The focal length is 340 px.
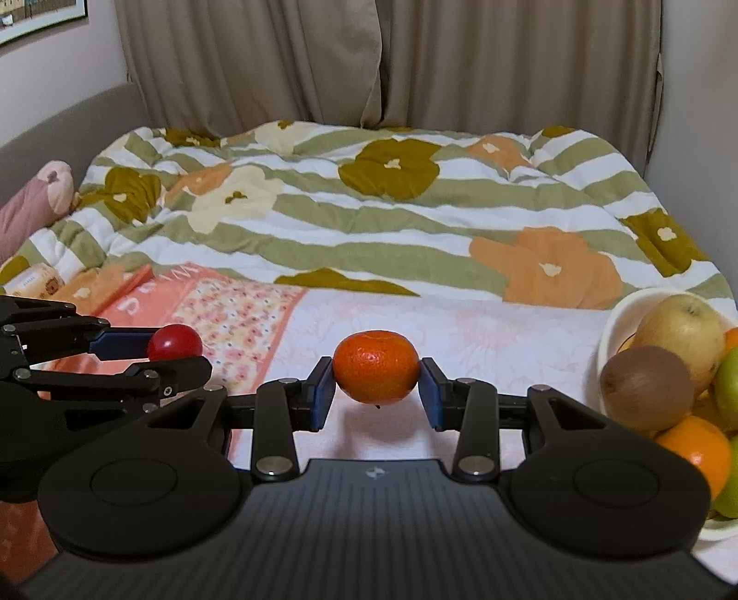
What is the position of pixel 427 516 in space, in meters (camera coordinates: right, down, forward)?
(0.009, 0.037, 0.045)

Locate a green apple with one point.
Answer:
(729,383)

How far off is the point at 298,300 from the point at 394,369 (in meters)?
0.15

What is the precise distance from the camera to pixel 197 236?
2.251ft

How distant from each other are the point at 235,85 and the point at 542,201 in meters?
1.16

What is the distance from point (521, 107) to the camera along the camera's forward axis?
39.89 inches

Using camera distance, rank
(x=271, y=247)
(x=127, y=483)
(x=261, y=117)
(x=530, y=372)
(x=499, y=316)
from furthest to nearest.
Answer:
1. (x=261, y=117)
2. (x=271, y=247)
3. (x=499, y=316)
4. (x=530, y=372)
5. (x=127, y=483)

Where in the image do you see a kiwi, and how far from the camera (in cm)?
(645, 387), 11.6 cm

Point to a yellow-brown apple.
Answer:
(682, 332)

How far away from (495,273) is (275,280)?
1.196 feet

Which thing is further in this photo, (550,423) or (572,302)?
(572,302)

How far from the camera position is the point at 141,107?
3.667 ft

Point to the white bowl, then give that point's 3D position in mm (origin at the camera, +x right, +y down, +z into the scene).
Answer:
(615, 318), at (159, 22, 183)

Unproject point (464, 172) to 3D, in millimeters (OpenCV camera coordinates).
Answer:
(200, -247, 706)

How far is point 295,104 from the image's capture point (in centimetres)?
110.7

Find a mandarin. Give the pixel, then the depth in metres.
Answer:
(376, 366), 0.127 metres

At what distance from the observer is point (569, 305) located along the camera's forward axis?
472mm

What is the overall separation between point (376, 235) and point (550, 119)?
35.37 inches

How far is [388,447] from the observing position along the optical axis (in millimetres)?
173

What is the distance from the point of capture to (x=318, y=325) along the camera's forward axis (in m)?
0.24

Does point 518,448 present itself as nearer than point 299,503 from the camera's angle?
No

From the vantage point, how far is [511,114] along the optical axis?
3.412ft
